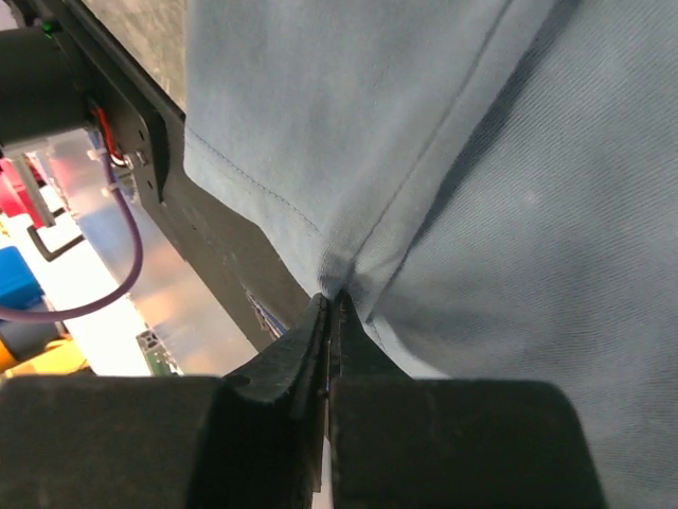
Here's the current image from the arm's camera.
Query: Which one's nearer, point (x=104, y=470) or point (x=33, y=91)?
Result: Point (x=104, y=470), it seems.
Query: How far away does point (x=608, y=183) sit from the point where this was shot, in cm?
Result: 7.6 cm.
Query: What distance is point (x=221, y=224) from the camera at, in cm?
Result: Maybe 22.2 cm.
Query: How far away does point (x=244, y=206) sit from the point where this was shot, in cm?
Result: Roughly 17.1 cm.
